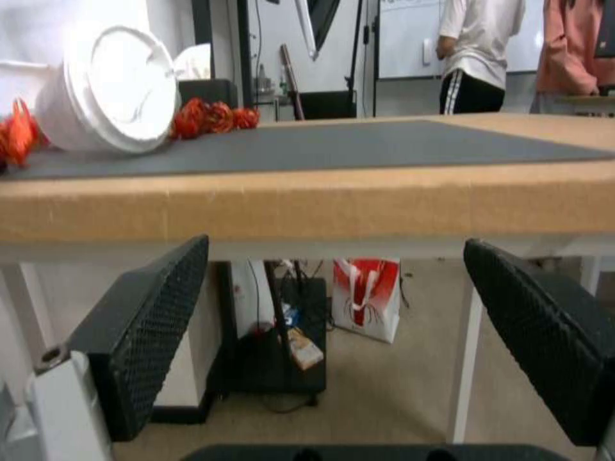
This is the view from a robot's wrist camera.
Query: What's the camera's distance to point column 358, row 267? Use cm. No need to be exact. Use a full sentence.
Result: The estimated depth of point column 358, row 267 from the camera is 135 cm.
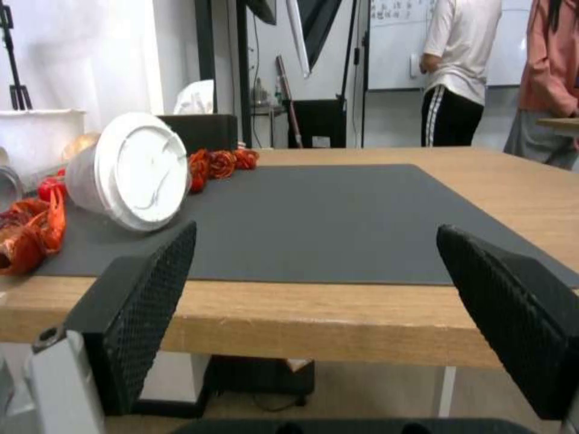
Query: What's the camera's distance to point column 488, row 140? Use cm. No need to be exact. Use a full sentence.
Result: The estimated depth of point column 488, row 140 from the camera is 262 cm.
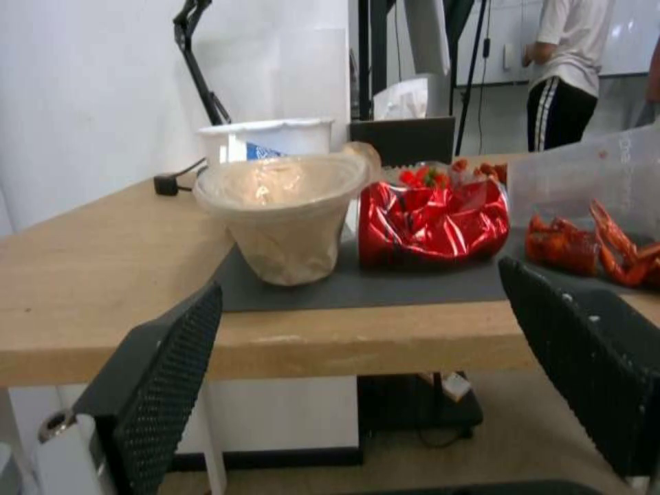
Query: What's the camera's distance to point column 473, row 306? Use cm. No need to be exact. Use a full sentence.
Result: The estimated depth of point column 473, row 306 from the camera is 24 cm.
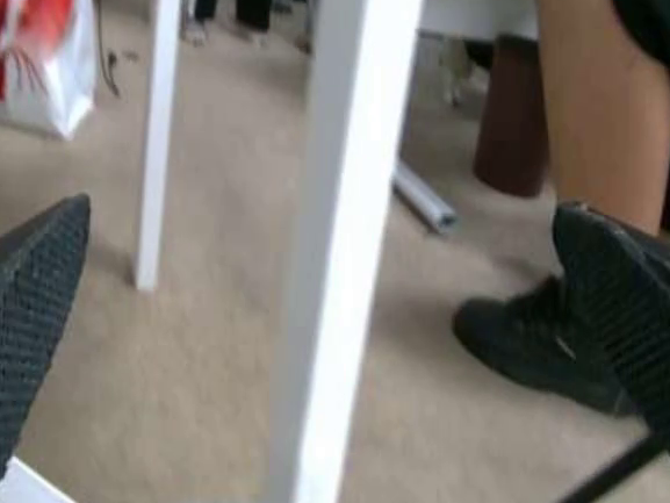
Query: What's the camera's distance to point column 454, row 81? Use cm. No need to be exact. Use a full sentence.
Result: The estimated depth of point column 454, row 81 from the camera is 214 cm.
